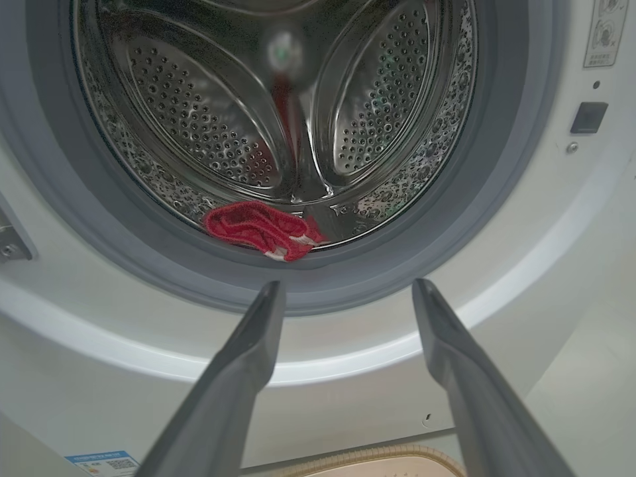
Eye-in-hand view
which is nearer, pixel (553, 413) or pixel (23, 396)
=> pixel (23, 396)
which is nearer, pixel (313, 222) or pixel (526, 228)
=> pixel (526, 228)
which is nearer, pixel (577, 108) or pixel (540, 328)
=> pixel (577, 108)
How far away from the viewer does pixel (323, 403) sit? Use millimetres.
=> 330 millimeters
